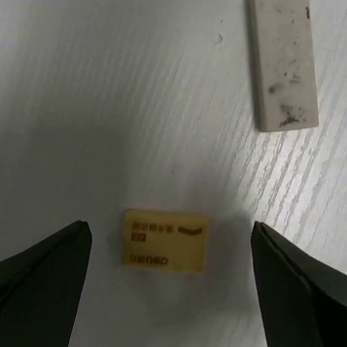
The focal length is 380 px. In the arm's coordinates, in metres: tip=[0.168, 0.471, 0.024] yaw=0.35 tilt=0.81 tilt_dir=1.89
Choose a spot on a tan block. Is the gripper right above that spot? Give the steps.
Tan block: pixel (164, 237)
Where the gripper would land: (169, 230)
Error right in the picture ≈ -0.002 m
Error up in the picture ≈ -0.002 m
Picture right, in the arm's axes = (cos(yaw), sin(yaw)) = (cos(0.35), sin(0.35)) = (0.939, 0.343)
Picture up, in the arm's axes = (-sin(yaw), cos(yaw)) = (-0.343, 0.939)
Move = error right × picture right + error up × picture up = -0.002 × (0.939, 0.343) + (-0.002) × (-0.343, 0.939) = (-0.001, -0.003) m
Target = tip + move = (0.168, 0.471) + (-0.001, -0.003) = (0.167, 0.468) m
Distance to move = √((-0.001)² + (-0.003)²) = 0.003 m
Lined up (within 0.02 m)? 0.003 < 0.02, so yes
